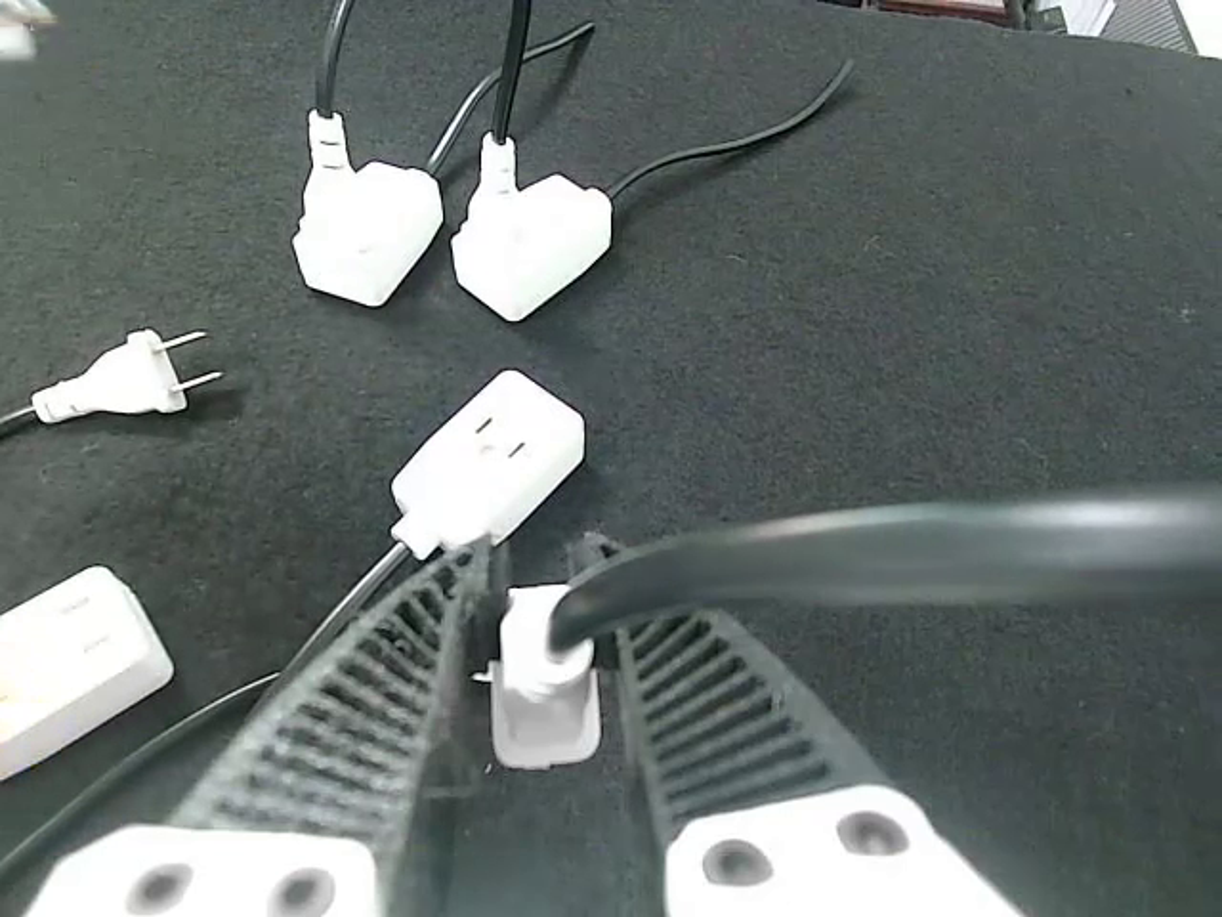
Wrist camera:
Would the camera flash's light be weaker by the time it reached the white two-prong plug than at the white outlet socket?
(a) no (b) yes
a
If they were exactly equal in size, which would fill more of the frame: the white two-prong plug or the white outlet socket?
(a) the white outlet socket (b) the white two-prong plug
b
